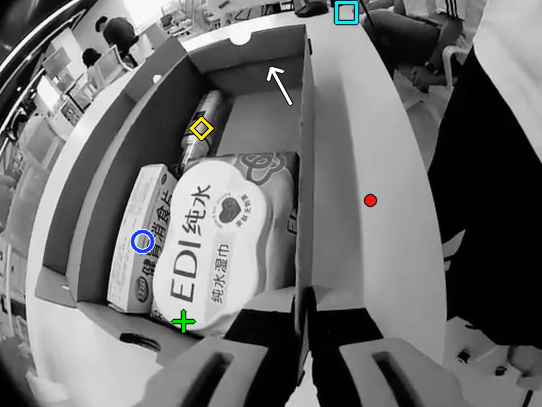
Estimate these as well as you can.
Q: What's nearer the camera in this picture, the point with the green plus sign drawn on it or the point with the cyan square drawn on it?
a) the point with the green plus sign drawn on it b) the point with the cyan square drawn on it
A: a
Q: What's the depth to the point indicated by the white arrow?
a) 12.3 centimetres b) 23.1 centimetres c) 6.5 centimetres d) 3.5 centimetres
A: b
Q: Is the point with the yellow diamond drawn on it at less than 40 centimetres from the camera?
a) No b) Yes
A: b
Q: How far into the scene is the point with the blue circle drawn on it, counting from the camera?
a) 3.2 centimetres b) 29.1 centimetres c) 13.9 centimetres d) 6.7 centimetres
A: c
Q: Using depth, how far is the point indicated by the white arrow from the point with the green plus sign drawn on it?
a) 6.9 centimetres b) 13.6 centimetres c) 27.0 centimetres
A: c
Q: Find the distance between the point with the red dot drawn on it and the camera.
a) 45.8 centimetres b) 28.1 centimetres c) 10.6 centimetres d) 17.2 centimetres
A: d
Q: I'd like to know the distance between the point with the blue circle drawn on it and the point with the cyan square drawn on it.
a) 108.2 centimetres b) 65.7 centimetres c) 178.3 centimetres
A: b
